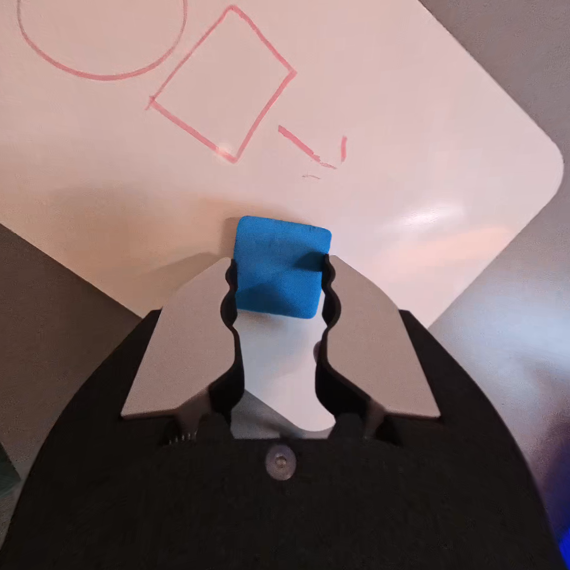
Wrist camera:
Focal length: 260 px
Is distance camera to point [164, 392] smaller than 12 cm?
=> yes
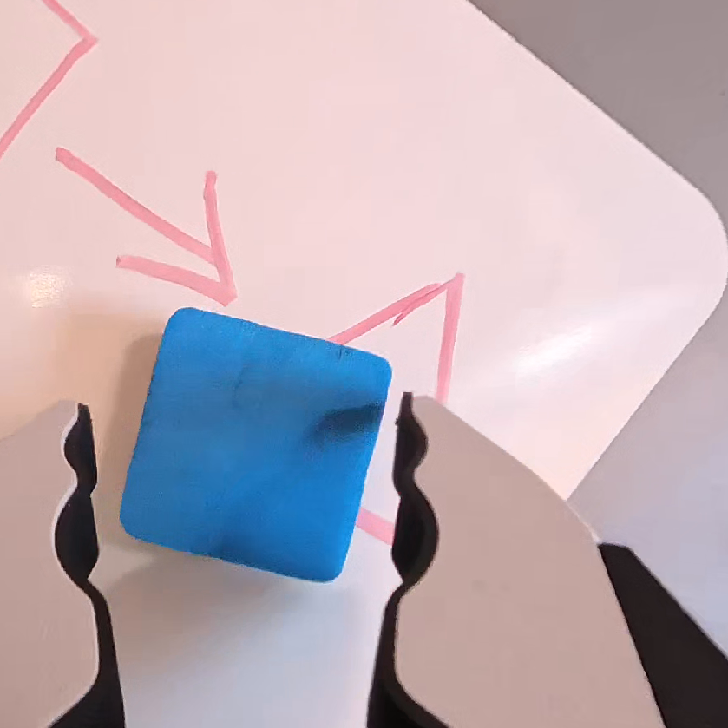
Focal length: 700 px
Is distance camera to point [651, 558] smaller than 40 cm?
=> yes
